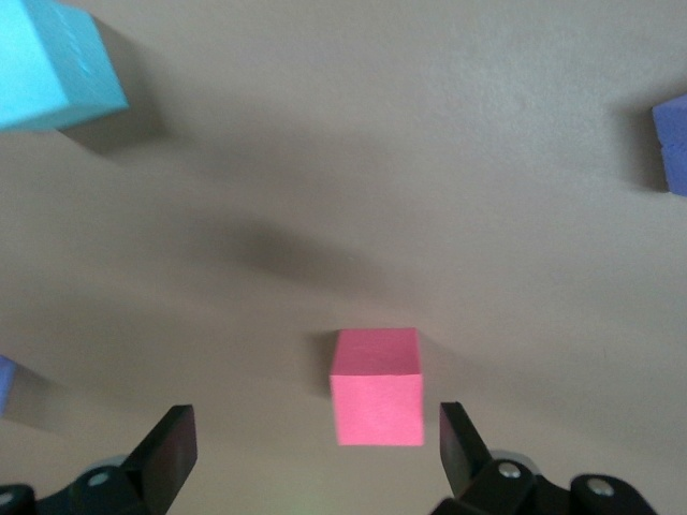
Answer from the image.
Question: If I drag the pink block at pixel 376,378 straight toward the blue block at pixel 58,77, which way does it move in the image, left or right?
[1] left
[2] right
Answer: [1] left

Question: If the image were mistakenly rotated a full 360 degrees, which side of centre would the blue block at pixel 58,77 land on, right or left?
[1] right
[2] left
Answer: [2] left

